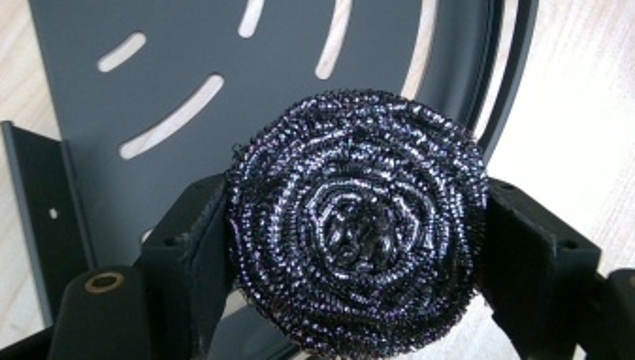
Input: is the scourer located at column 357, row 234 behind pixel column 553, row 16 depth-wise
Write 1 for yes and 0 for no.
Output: 0
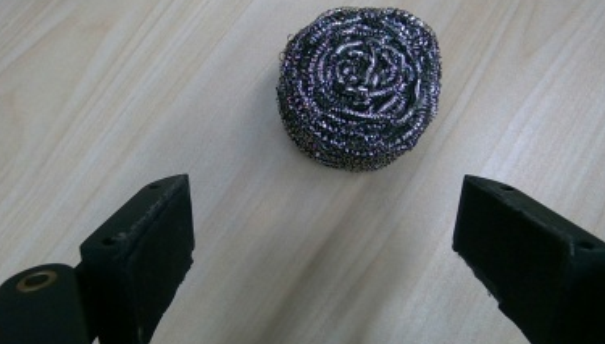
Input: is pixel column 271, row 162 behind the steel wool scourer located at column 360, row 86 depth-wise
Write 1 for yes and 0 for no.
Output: 1
